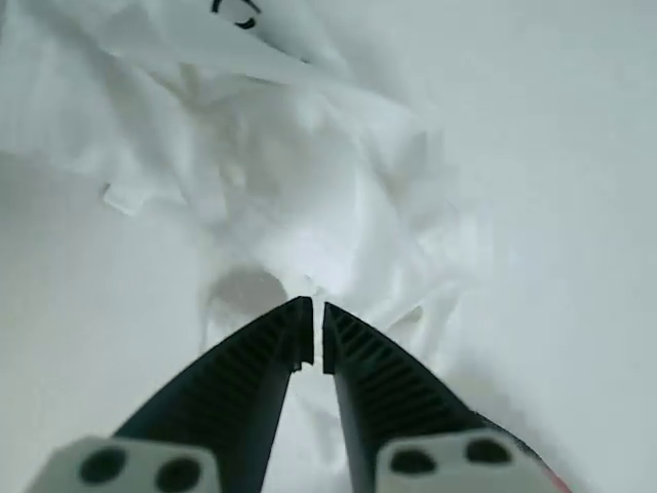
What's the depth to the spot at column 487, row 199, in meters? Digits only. 0.255
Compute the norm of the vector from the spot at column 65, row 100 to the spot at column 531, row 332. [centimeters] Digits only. 26.3
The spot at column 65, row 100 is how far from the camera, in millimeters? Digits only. 191
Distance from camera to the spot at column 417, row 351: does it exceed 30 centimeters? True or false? False
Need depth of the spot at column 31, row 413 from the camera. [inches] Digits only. 7.8
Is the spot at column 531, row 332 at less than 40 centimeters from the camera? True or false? True
